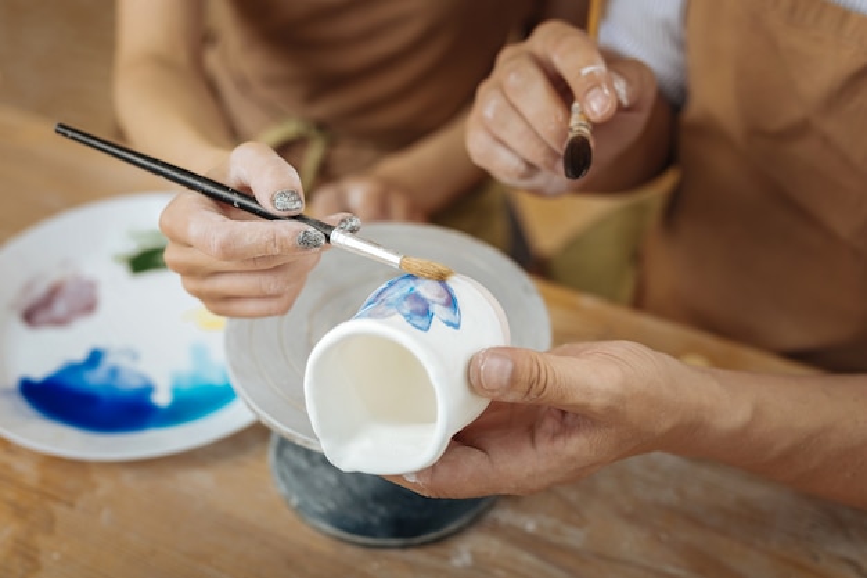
Question: How far back from the lens is the spot at <409, 460>?
[1] 568 millimeters
[2] 5382 millimeters
[3] 2544 millimeters
[4] 1202 millimeters
Answer: [1]

Question: The spot at <756, 239> and the potter's wheel base: which one is nearer to the camera?
[1] the potter's wheel base
[2] the spot at <756, 239>
Answer: [1]

Question: What's the camera's distance to the spot at <83, 232>?
[1] 389 millimeters
[2] 1756 millimeters
[3] 827 millimeters
[4] 3728 millimeters
Answer: [3]

